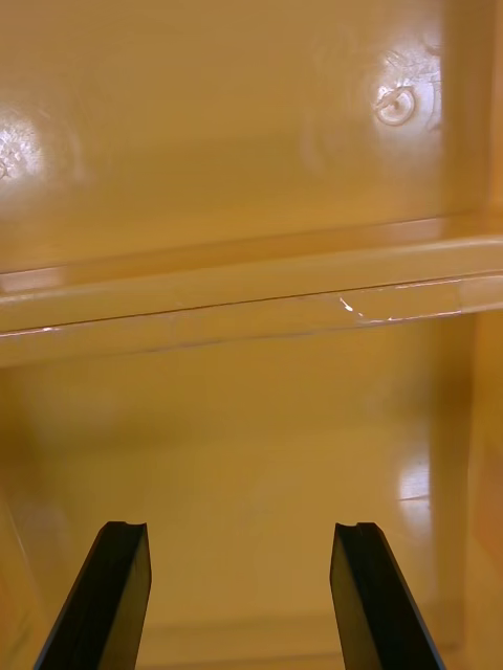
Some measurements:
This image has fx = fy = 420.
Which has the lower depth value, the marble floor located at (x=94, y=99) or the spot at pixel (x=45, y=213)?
I'd need a view that shows the marble floor, and this one doesn't.
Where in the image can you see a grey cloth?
I don't see the grey cloth anywhere in the frame.
